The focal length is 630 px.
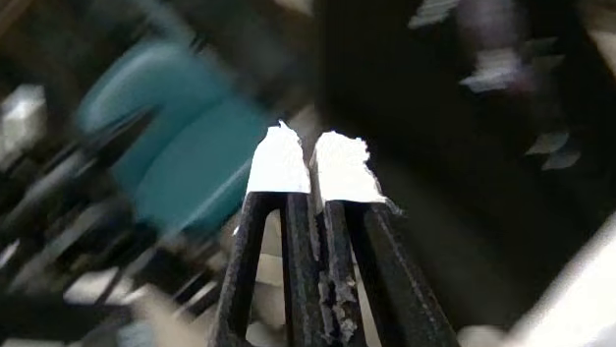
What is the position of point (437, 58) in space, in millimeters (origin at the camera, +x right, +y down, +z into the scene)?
(108, -97, 549)

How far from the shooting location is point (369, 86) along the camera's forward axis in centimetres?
51.6

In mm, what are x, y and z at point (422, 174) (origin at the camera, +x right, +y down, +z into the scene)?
(96, 1, 553)

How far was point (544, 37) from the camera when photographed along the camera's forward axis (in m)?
0.604

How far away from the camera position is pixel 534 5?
595 mm

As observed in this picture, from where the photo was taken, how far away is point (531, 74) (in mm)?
602

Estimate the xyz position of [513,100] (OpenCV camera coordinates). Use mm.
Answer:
(185, -66, 595)

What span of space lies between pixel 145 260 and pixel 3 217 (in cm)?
16.8

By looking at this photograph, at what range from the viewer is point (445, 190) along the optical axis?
56.6 cm

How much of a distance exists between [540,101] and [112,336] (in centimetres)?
43.5

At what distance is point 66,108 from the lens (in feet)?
5.524

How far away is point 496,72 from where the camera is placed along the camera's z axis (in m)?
0.584

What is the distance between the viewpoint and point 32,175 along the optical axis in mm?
650

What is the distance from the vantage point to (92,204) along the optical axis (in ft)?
2.247
